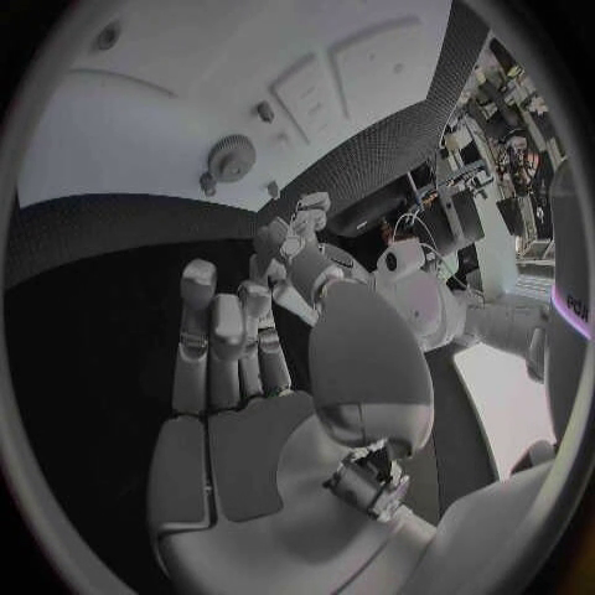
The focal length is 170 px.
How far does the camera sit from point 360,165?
13.65 inches

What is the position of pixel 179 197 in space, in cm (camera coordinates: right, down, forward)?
(-15.8, -11.1, 18.4)

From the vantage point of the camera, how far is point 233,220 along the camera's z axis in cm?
33.5

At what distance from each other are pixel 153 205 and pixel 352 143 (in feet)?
1.112

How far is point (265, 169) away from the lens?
23.2 centimetres

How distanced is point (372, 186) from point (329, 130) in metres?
0.423

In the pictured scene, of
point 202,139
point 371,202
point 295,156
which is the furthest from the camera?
point 371,202

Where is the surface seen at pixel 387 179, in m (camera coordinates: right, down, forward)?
(0.351, -0.352, 0.505)

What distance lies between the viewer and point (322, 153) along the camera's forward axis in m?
0.253

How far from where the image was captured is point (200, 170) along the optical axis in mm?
165

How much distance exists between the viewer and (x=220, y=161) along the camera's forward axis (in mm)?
158

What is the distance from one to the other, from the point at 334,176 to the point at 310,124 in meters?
0.209

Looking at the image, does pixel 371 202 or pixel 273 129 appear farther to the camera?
pixel 371 202

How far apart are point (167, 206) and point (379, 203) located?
1.618 m

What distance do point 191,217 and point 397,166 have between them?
0.595 meters

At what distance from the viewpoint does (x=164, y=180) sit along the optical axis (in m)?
0.141

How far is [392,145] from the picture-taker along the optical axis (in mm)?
291

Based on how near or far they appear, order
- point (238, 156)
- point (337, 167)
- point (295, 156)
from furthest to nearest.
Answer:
point (337, 167) → point (295, 156) → point (238, 156)

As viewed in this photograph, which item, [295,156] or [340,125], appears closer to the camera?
[340,125]

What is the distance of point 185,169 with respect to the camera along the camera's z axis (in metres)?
0.149

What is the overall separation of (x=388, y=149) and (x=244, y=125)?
0.355 metres

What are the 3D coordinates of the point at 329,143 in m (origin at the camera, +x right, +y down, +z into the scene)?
(0.060, -0.207, 0.232)

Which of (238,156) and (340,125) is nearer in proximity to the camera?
(238,156)
